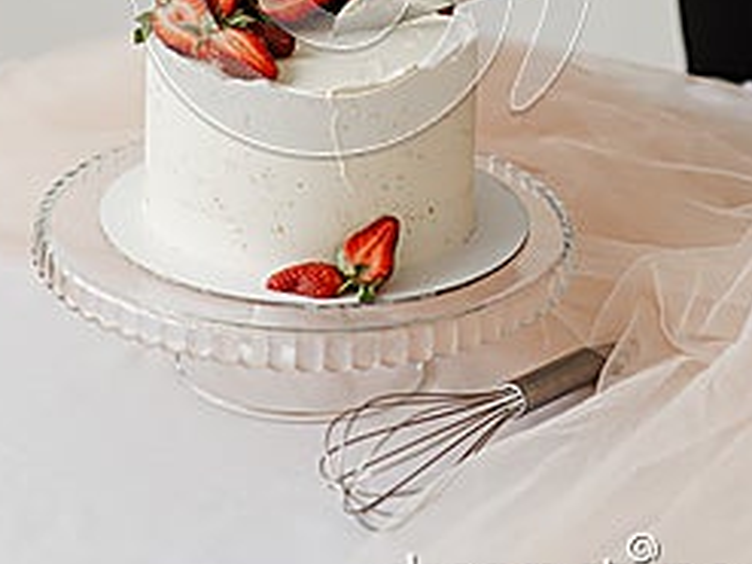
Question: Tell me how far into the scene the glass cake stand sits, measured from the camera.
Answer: Approx. 1.91 m

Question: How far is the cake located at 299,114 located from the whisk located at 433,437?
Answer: Approx. 0.19 m

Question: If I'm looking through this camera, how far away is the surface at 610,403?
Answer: Approx. 1.86 m

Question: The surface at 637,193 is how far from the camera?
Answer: Approx. 2.17 m

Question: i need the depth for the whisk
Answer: Approx. 1.91 m

